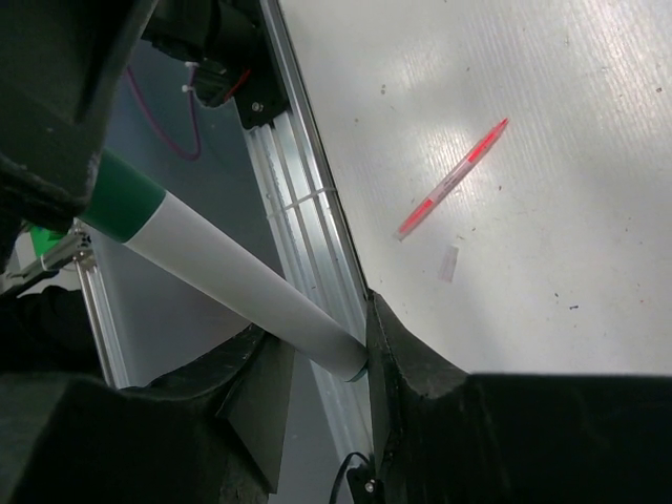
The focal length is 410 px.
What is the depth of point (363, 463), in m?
0.45
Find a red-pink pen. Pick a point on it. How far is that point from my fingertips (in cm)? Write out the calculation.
Where the fingertips would meet: at (329, 301), depth: about 14.9 cm
Red-pink pen: at (467, 163), depth: about 37.0 cm
Forward = object depth - fingertip depth = 37.0 - 14.9 = 22.1 cm
Right of the fingertips: about 11.6 cm
Down from the fingertips: about -9.6 cm
Distance = sqrt(forward^2 + right^2 + down^2) = sqrt(22.1^2 + 11.6^2 + (-9.6)^2) = 26.7 cm
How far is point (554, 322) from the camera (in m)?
0.34
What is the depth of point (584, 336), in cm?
33.1
